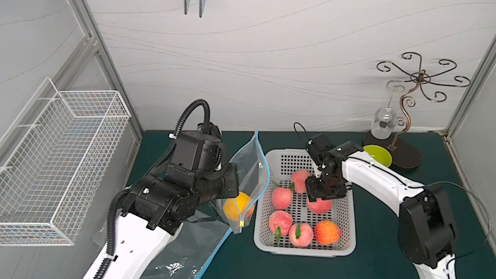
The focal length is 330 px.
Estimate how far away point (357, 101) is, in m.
1.19
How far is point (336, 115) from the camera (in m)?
1.21
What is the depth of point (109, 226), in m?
0.43
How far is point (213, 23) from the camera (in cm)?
92.6
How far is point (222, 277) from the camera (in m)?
0.88
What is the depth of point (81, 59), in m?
0.87
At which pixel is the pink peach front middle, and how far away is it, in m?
(301, 234), 0.891 m
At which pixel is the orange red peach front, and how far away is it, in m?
(327, 232), 0.903 m
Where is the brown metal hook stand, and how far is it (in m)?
(403, 152), 1.149 m
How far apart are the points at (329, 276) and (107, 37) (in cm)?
94.5
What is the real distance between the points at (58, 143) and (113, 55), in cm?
37.2
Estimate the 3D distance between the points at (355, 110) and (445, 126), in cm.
36.7
